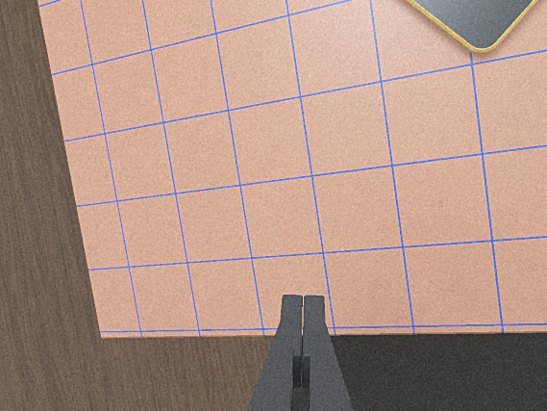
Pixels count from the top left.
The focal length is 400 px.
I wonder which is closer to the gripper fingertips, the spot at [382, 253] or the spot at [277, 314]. spot at [382, 253]
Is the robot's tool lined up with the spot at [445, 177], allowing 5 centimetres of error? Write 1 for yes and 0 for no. 0
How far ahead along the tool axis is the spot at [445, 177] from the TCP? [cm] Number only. 10.9
